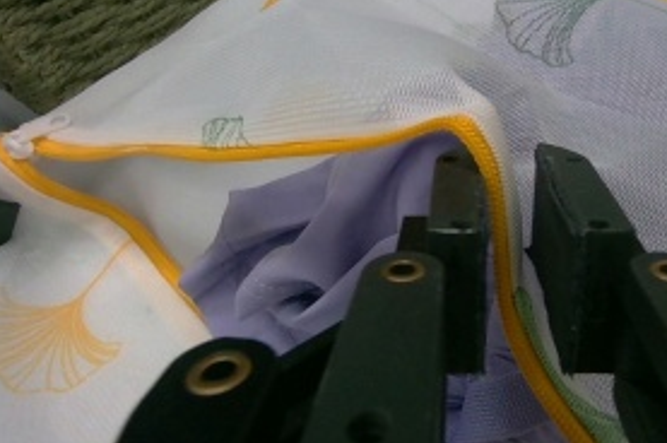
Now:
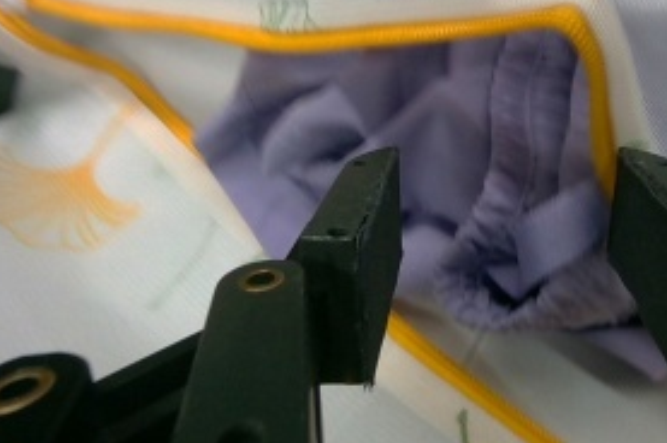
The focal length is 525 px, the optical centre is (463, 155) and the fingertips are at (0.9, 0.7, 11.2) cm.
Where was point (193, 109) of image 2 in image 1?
[182, 252]
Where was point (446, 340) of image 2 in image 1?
out of view
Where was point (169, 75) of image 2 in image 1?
[162, 220]
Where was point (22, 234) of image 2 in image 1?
[12, 382]
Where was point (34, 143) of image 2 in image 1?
[30, 281]
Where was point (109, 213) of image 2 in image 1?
[93, 351]
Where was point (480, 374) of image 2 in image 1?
out of view
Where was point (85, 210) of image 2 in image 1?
[71, 349]
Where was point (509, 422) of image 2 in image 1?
out of view
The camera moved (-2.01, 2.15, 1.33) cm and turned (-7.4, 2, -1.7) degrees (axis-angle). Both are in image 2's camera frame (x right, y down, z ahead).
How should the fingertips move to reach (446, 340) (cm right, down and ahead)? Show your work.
Same point in image 1: out of view, so can't triangulate
Depth by eye ~ 13.7 cm
Right of the camera = (x - centre x) * depth / focal length = (446 - 463) * 13.7 / 525 = -0.4 cm
Down from the camera = (y - centre y) * depth / focal length = (340 - 155) * 13.7 / 525 = 4.8 cm
From the fingertips = (right, down, depth) - fingertips = (-0.4, 4.8, 13.7) - (0.9, 0.7, 11.2) = (-1.3, 4.1, 2.5) cm
Between the fingers? no
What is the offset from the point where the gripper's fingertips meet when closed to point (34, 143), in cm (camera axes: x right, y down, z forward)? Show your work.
Same point in image 1: (30, 281)
Lens distortion: small
Without the rotation = (30, 281) rotated by (7.4, -2, 1.7) degrees = (5, 201)
Shift in y = 201 - 143 = 58 px
Pixels from centre = 201 - 155 = 46 px
Depth = (focal length * move down - pixels from centre * move ahead) / shift = (525 * 2.15 - 46 * 1.33) / 58 = (1128.75 - 61.18) / 58 = 1067.57 / 58 = 18.4 cm
Right of the camera ~ -15.2 cm
Down from the camera ~ -0.4 cm
From the fingertips = (right, down, depth) - fingertips = (-15.2, -0.4, 18.4) - (0.9, 0.7, 11.2) = (-16.1, -1.1, 7.2) cm
Between the fingers? no
